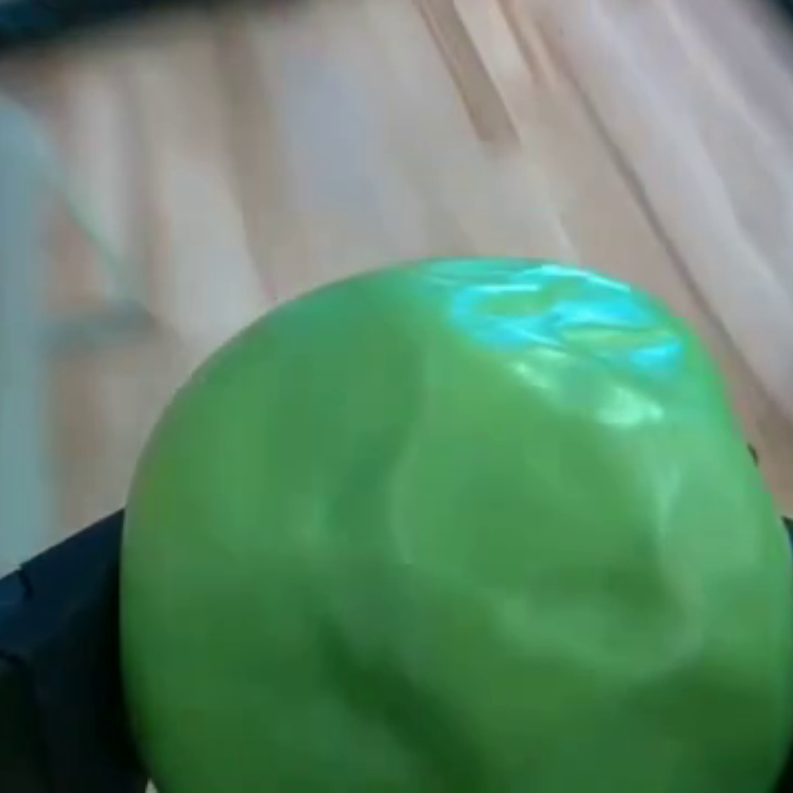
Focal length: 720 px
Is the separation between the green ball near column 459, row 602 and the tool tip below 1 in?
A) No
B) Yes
A

